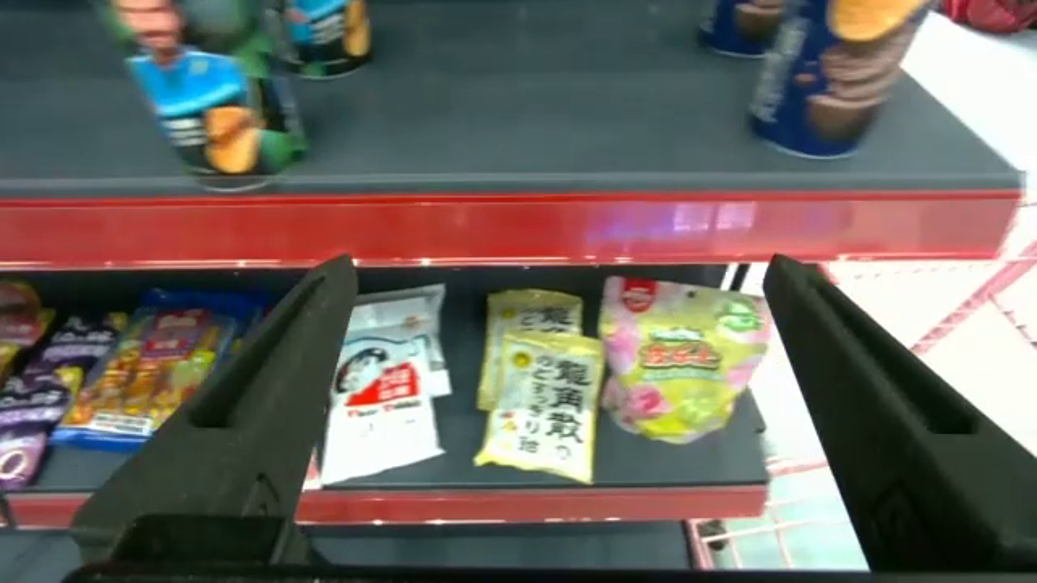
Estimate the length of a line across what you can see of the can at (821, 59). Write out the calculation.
Actual size ≈ 6.3 cm
Edge pixels: (775, 39), (889, 90)
Size in the image = √((889 − 775)² + (90 − 39)²) = 125 px
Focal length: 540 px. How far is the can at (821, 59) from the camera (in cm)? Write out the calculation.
Distance = focal length × actual size / size in the image = 540 × 6.3 / 125 = 27.2 cm
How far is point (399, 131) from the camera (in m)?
0.321
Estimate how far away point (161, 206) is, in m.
0.293
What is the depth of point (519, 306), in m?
0.757
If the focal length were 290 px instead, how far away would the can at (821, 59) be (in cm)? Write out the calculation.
Distance = focal length × actual size / size in the image = 290 × 6.3 / 125 = 14.6 cm
